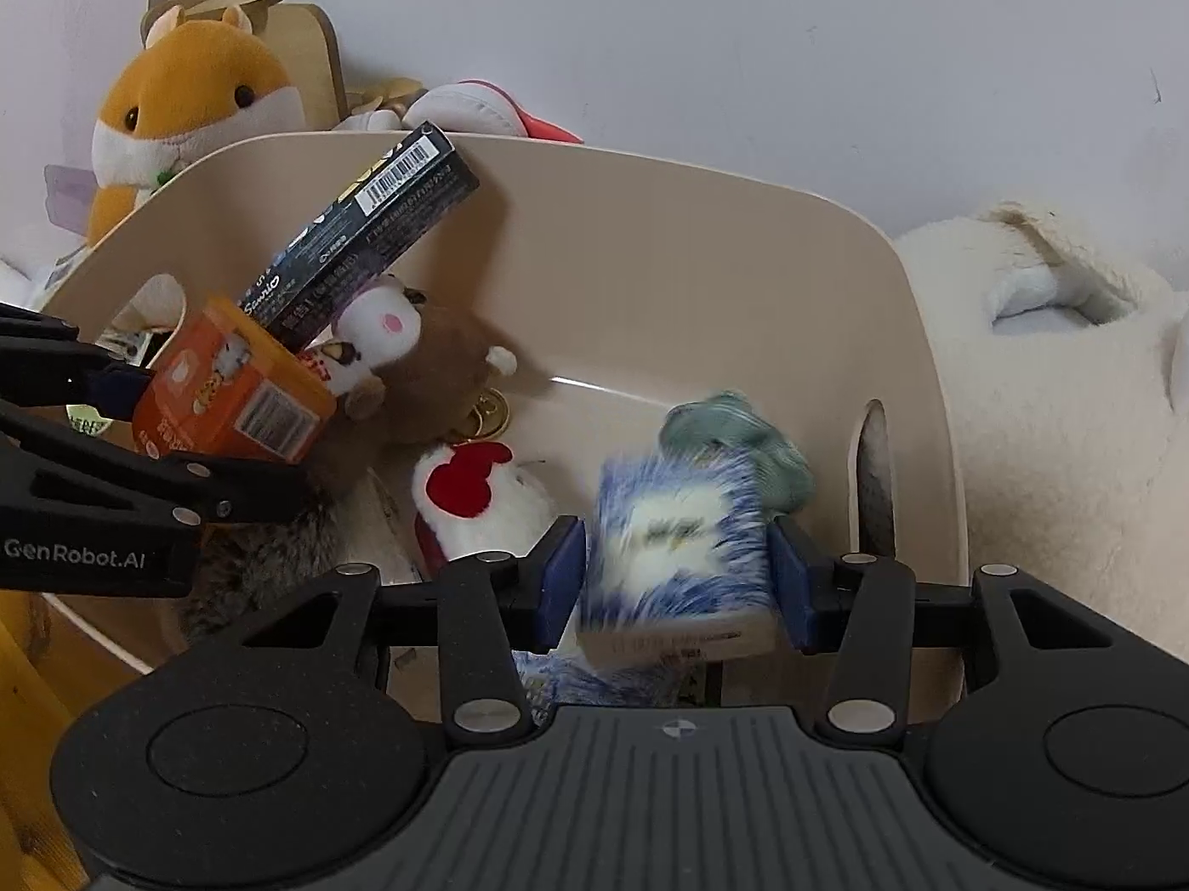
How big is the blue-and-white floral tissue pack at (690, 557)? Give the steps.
Real span ≈ 3.7 cm
Edge pixels: (589, 562), (765, 555)
Apparent span = √((765 - 589)² + (562 - 555)²) = 176 px
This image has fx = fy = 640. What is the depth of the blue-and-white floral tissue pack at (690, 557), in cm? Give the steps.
Depth = focal length · real span / apparent span = 640 · 3.7 / 176 = 13.5 cm
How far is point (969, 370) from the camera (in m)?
0.193
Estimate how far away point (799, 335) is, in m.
0.243
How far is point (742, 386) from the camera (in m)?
0.273
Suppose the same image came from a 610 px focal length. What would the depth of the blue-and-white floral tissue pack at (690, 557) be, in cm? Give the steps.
Depth = focal length · real span / apparent span = 610 · 3.7 / 176 = 12.8 cm
